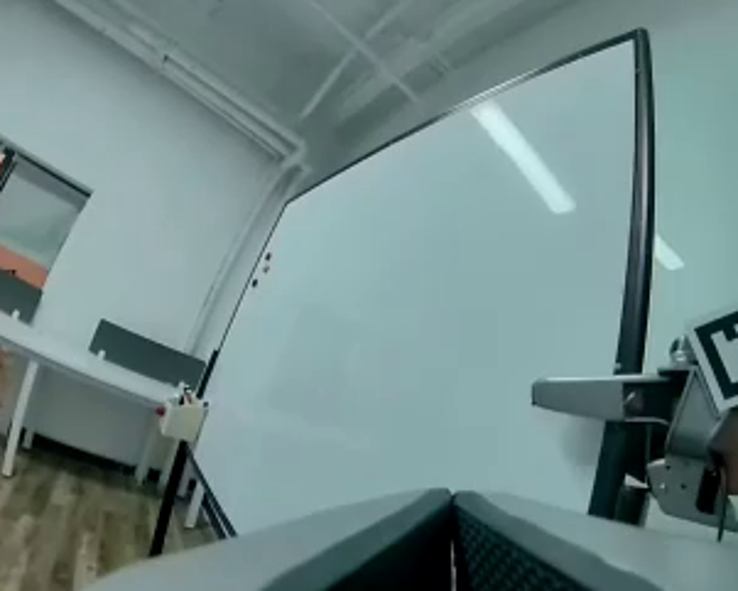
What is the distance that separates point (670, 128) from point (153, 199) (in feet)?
10.108

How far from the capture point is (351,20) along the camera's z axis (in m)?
2.472

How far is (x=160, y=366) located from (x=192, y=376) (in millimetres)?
226

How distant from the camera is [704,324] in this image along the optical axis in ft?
0.563

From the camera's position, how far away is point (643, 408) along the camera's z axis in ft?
0.642

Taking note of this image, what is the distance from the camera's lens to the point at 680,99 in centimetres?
86.4

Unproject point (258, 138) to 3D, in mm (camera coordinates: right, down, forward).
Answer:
(-930, -1270, 2956)

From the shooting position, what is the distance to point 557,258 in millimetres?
335

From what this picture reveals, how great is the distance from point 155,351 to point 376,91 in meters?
2.475

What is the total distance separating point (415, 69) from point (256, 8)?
140.3 cm

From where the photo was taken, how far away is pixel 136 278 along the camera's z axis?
2.521 meters

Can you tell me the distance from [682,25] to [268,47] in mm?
3048

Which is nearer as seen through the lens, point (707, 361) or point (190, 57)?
point (707, 361)

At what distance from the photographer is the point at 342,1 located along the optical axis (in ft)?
7.709

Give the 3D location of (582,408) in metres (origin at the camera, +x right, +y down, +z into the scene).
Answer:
(0.158, 0.087, 0.240)

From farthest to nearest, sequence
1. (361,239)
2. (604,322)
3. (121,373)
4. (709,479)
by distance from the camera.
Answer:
(121,373)
(361,239)
(604,322)
(709,479)

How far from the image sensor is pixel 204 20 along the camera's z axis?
2785 millimetres

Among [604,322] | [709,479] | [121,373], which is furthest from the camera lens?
[121,373]

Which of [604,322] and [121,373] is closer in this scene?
[604,322]

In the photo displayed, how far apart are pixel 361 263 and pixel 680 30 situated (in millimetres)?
1579

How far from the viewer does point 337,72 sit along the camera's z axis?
2.515 m

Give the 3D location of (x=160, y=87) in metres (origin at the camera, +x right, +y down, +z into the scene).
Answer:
(-1.706, -1.619, 2.658)

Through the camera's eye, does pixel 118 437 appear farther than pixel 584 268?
Yes
